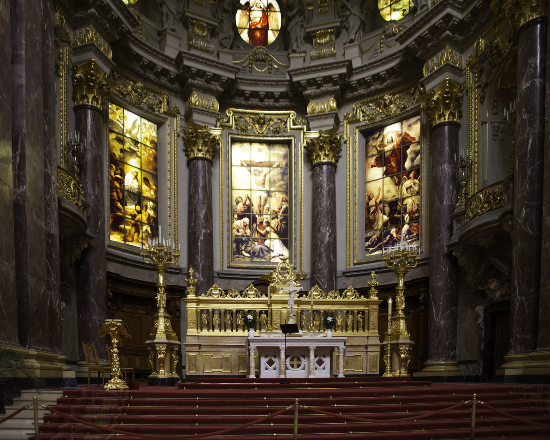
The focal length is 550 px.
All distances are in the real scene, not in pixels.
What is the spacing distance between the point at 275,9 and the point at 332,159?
277 inches

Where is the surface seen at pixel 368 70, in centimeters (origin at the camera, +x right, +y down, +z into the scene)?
(344, -552, 2033)

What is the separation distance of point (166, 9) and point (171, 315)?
37.0 feet

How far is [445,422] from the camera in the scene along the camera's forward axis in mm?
8469

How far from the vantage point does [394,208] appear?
19.5 metres

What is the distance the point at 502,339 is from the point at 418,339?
129 inches

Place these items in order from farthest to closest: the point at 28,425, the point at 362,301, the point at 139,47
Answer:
the point at 139,47, the point at 362,301, the point at 28,425

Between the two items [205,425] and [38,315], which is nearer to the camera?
[205,425]

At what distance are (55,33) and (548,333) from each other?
1400cm

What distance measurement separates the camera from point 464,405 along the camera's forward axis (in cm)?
918

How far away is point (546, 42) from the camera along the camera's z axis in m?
12.2

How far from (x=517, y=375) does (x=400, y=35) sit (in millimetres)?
12142

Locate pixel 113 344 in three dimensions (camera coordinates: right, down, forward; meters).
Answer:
(-3.05, 2.36, 10.46)

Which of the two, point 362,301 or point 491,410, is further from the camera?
point 362,301

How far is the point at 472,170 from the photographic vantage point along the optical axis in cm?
1620

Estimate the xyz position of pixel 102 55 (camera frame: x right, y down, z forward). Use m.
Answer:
(-5.17, -4.95, 16.56)

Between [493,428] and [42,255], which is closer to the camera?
[493,428]

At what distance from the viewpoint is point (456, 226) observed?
15938 mm

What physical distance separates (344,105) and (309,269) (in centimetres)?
650

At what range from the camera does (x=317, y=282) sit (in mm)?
19375

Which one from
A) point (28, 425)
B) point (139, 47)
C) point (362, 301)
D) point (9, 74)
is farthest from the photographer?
point (139, 47)

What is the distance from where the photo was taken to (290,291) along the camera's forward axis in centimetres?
1289

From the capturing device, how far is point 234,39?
2242cm
